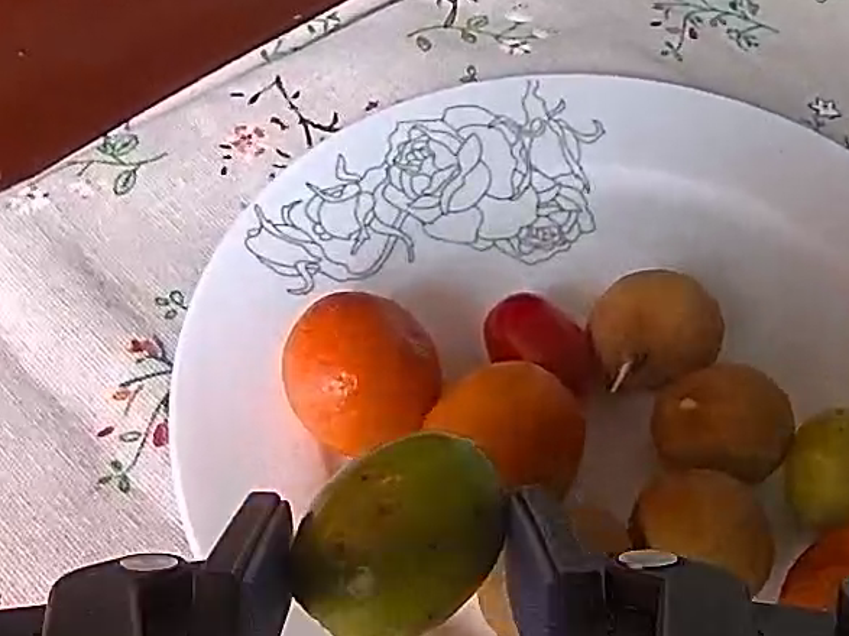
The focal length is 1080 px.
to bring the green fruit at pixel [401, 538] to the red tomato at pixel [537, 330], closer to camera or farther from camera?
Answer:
Farther
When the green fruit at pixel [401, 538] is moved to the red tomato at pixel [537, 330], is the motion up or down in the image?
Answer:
Up
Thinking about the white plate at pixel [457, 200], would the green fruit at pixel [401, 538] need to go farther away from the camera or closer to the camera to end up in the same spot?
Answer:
Farther
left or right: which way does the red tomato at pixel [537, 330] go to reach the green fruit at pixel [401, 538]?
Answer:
Left
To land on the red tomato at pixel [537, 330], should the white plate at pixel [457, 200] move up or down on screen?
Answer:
Down
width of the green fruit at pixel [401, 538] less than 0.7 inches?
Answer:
No
